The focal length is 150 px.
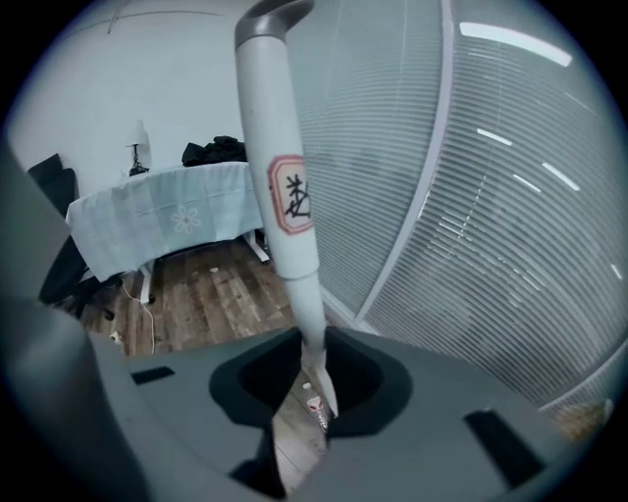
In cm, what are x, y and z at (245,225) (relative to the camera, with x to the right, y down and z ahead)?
(-43.0, -17.3, 87.2)

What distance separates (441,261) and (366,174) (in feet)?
1.392

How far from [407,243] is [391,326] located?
1.369 feet

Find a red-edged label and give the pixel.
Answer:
(289,193)

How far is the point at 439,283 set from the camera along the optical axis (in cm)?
43.2

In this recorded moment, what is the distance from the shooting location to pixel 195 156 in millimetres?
581

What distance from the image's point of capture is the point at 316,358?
0.110m

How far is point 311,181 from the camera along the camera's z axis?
30.05 inches

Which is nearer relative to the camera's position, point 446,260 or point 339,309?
point 446,260

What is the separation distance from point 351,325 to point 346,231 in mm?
538

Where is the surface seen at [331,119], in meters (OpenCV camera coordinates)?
(0.077, -0.620, 0.542)

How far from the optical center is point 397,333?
0.613m

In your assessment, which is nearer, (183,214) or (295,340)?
(295,340)

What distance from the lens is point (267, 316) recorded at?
0.817 m

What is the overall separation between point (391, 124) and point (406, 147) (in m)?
0.108

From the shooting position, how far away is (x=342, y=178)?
616 millimetres

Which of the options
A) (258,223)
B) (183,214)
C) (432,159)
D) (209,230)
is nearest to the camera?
(432,159)

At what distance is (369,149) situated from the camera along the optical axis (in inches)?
19.02
